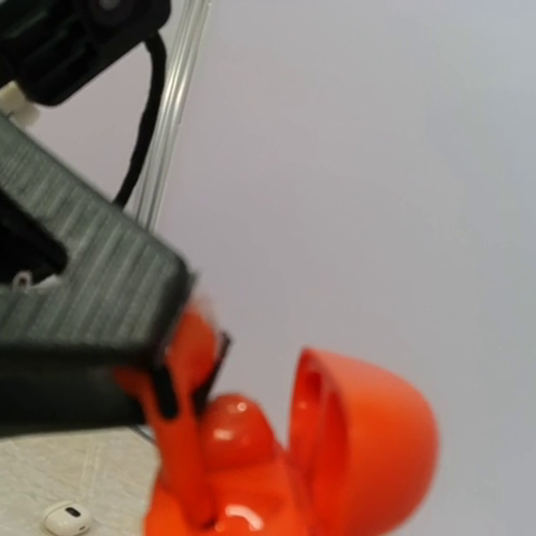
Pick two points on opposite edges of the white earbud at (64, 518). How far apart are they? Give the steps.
Physical span: about 5.2 cm
Edge pixels: (42, 518), (91, 518)
Span in the image = 91 - 42 = 49 px
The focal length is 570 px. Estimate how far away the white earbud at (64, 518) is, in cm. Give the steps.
Depth = focal length * physical span / span in the image = 570 * 5.2 / 49 = 60.5 cm
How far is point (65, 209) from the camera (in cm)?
7.3
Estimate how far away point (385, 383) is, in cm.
8.3
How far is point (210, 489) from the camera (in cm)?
7.8
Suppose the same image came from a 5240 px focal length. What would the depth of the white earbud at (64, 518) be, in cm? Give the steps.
Depth = focal length * physical span / span in the image = 5240 * 5.2 / 49 = 556.1 cm
